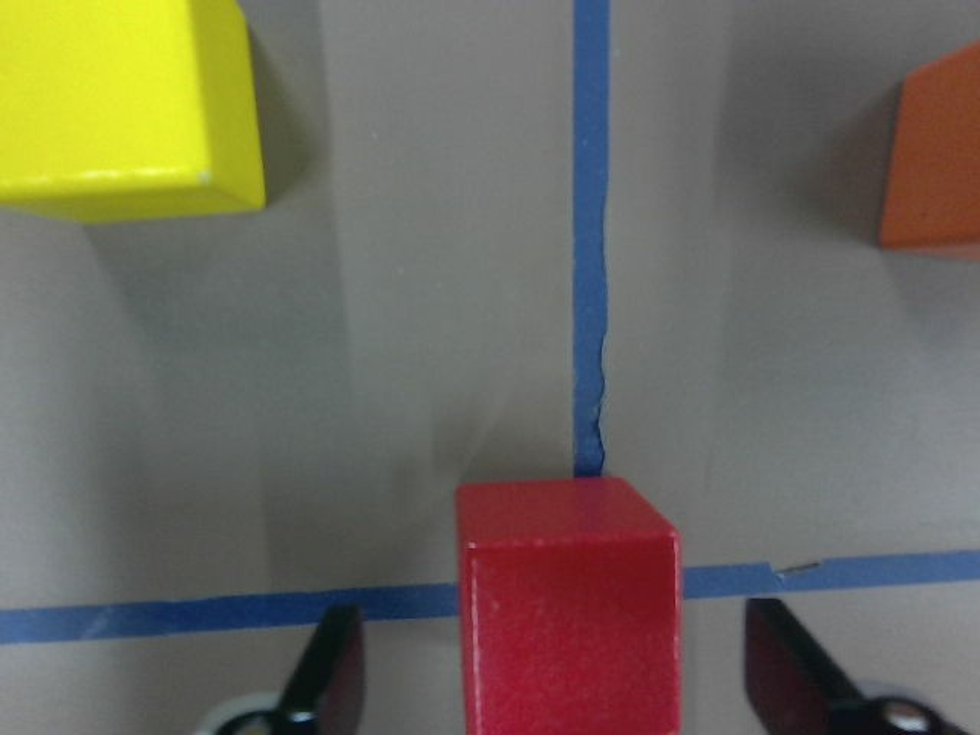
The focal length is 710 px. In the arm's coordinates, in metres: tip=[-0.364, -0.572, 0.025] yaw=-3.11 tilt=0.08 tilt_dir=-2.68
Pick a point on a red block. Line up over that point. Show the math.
Red block: at (567, 605)
Spot straight below the gripper: (549, 624)
Error right in the picture ≈ 0.004 m
Error up in the picture ≈ 0.005 m
Picture right, in the arm's axes = (cos(yaw), sin(yaw)) = (cos(-3.11), sin(-3.11)) = (-1.000, -0.032)
Picture up, in the arm's axes = (-sin(yaw), cos(yaw)) = (0.032, -1.000)
Move = error right × picture right + error up × picture up = 0.004 × (-1.000, -0.032) + 0.005 × (0.032, -1.000) = (-0.004, -0.005) m
Target = tip + move = (-0.364, -0.572) + (-0.004, -0.005) = (-0.368, -0.577) m
Distance to move = √((-0.004)² + (-0.005)²) = 0.006 m
Lined up before the move (within 0.02 m)? 0.006 < 0.02, so yes
